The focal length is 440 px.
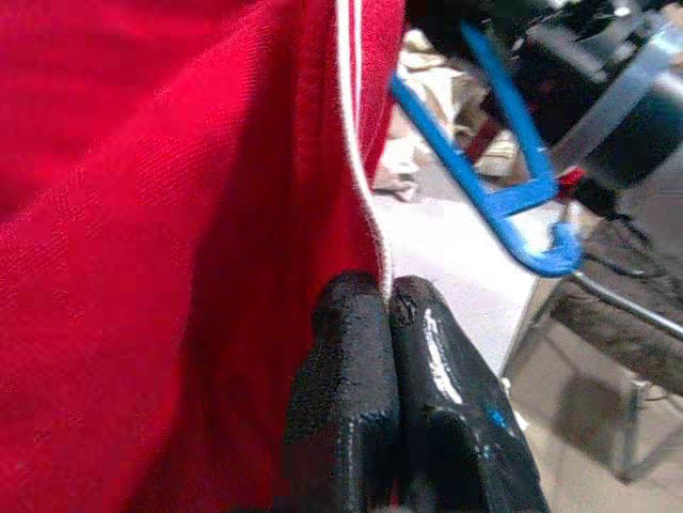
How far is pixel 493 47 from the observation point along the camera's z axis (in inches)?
5.65

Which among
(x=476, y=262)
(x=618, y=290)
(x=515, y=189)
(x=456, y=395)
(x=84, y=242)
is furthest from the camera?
(x=618, y=290)

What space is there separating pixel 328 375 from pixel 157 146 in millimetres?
63

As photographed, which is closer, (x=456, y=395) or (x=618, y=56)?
(x=456, y=395)

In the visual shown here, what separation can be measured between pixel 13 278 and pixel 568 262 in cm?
11.9

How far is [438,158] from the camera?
0.109m

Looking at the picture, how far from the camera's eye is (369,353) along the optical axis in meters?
0.065

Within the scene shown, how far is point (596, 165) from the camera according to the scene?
158 mm

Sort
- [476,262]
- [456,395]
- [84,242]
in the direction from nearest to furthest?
1. [456,395]
2. [84,242]
3. [476,262]

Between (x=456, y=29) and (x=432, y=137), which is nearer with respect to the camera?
(x=432, y=137)

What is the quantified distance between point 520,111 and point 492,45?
30 mm

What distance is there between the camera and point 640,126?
0.464 feet

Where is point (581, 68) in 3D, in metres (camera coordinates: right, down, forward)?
(0.075, -0.060, 0.135)

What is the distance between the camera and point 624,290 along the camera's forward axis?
935 mm

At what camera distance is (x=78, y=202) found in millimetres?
85

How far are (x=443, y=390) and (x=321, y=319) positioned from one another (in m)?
0.024

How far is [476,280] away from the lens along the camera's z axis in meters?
0.368

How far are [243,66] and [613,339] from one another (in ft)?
3.284

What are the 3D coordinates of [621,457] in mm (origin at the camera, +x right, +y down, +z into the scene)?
(658, 471, 1012)

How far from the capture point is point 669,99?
0.136 metres

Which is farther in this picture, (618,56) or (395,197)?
(395,197)

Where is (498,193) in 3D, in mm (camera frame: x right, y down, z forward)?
(41, -17, 113)

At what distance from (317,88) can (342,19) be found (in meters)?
0.016
